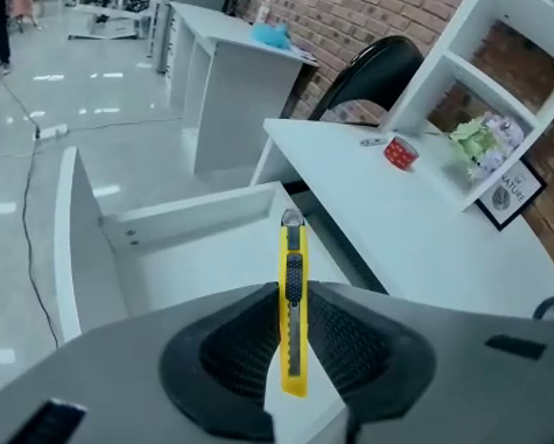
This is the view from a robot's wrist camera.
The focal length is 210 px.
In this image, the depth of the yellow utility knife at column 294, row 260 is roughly 4.8 inches.
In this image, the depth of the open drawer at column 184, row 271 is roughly 12.7 inches.
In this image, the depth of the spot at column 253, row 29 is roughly 28.0 inches.
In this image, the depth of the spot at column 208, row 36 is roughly 21.1 inches.
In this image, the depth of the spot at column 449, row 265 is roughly 9.6 inches.
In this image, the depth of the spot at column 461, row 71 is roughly 11.5 inches.
